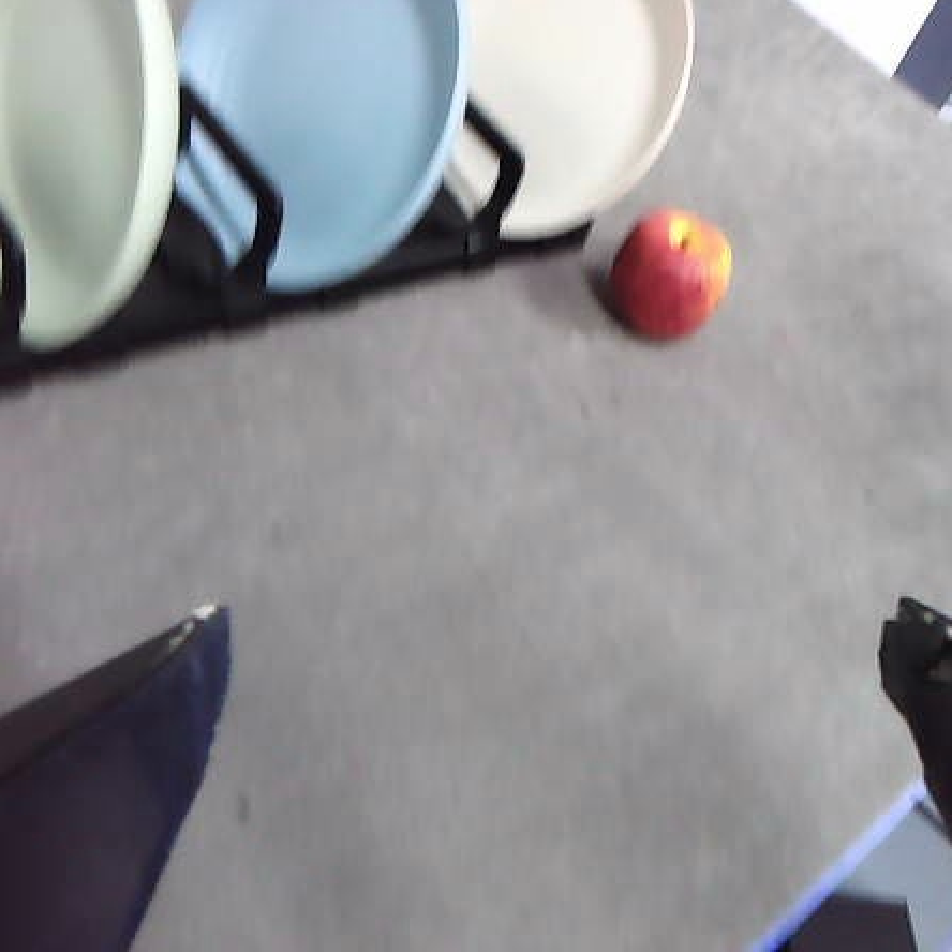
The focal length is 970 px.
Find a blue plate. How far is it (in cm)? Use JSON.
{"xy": [324, 31], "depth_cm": 49.1}
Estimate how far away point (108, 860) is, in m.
0.100
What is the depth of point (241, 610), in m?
0.403
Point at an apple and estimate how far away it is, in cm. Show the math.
Pixel: (672, 266)
Endpoints: (634, 329), (707, 221)
Apparent span = √((707 - 634)² + (329 - 221)²) = 130 px
True span ≈ 7.9 cm
Depth = focal length × true span / apparent span = 970 × 7.9 / 130 = 58.9 cm
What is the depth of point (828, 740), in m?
0.456
